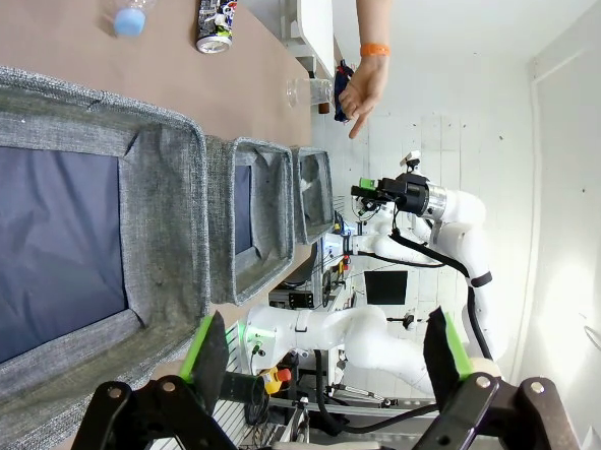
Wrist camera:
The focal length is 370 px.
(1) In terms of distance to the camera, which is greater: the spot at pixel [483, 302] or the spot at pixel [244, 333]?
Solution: the spot at pixel [244, 333]
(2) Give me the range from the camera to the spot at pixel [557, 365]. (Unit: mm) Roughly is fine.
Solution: 2480 mm
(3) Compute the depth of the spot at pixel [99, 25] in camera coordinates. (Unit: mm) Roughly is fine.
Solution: 293 mm
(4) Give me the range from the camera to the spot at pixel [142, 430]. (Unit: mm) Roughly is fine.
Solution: 92 mm
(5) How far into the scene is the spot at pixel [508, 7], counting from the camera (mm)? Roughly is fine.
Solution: 2051 mm
